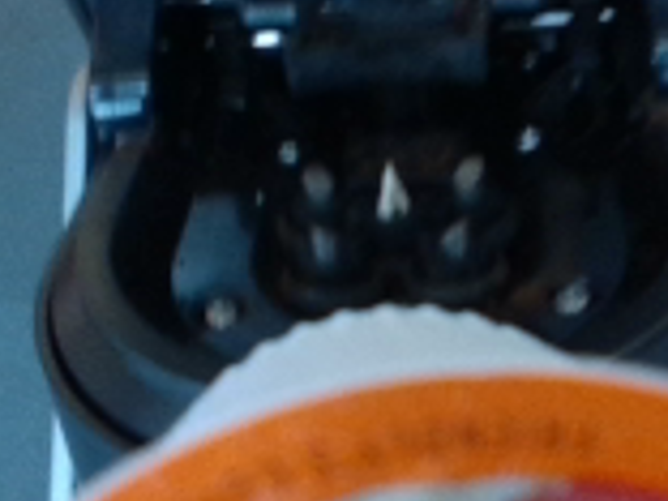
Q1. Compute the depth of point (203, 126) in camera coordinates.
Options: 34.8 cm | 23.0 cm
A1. 23.0 cm

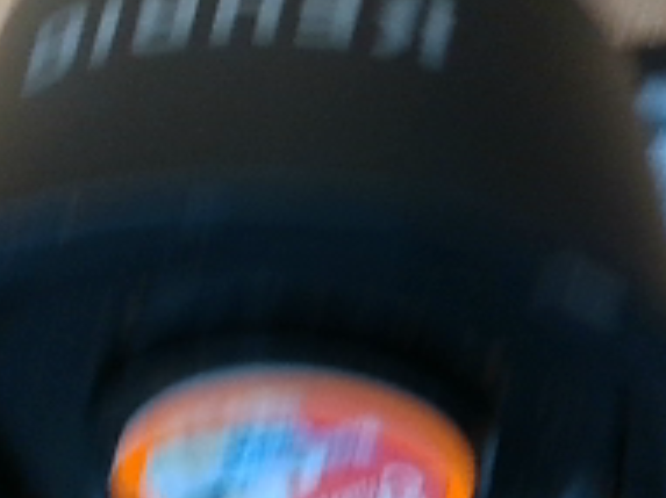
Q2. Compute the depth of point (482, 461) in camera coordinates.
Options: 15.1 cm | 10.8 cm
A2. 15.1 cm

